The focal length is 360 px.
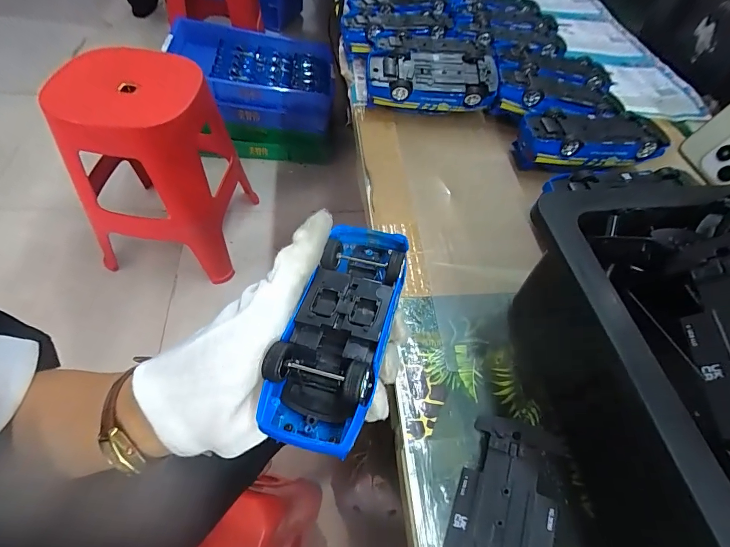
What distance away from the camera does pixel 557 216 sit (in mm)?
192

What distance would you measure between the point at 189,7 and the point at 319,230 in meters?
1.872

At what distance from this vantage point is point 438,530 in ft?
0.640

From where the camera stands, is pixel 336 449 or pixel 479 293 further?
pixel 479 293

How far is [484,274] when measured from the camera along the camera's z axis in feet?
0.939

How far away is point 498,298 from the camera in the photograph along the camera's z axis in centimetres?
27.6

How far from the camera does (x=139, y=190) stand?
1.192m

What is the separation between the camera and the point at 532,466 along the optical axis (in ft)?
0.651

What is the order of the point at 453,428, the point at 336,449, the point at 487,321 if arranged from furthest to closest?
1. the point at 487,321
2. the point at 453,428
3. the point at 336,449

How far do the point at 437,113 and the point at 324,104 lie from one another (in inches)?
36.41

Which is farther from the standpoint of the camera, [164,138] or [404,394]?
[164,138]

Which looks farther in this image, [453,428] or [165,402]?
[453,428]

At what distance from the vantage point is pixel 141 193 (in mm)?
1199

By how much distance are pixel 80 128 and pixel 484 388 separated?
88.2 centimetres

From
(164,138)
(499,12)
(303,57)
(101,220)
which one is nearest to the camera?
(499,12)

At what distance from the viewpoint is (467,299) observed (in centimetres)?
27.1

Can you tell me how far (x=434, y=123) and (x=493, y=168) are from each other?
0.266ft

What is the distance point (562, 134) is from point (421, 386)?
26.7cm

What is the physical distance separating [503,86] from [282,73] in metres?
1.206

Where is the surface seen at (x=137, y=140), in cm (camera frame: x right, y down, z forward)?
(-46.9, -27.4, 75.1)

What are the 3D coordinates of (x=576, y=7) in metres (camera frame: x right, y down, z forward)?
(0.376, -0.471, 0.647)

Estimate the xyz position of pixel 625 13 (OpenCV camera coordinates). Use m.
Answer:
(0.686, -0.686, 0.960)

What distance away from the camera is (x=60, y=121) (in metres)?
0.715
